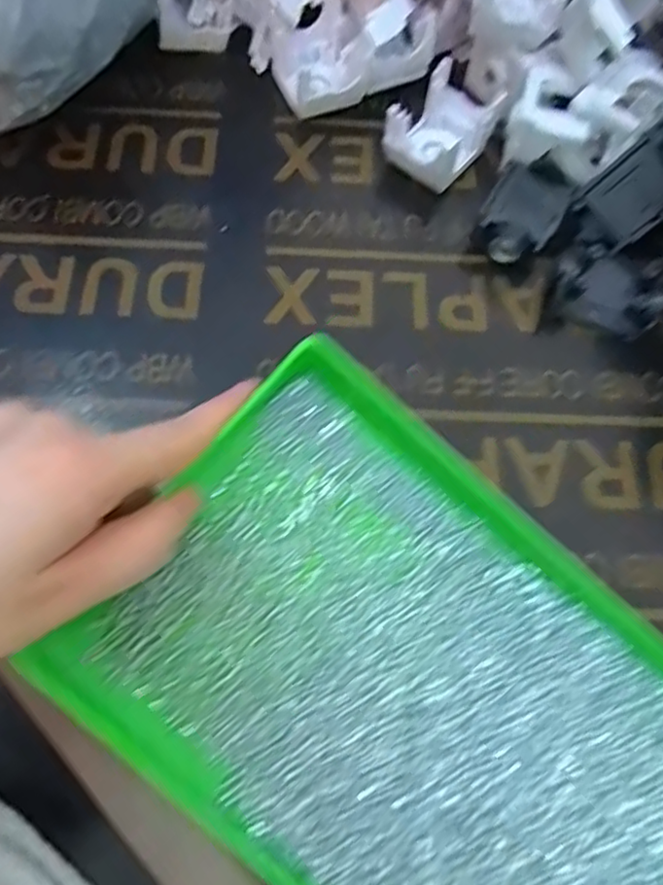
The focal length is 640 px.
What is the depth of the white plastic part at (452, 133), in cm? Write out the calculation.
Edge pixels: (497, 61), (396, 167)
Physical size: about 8.6 cm
Apparent size = sqrt((497 - 396)^2 + (167 - 61)^2) = 146 px
Distance = focal length * physical size / apparent size = 640 * 8.6 / 146 = 37.7 cm
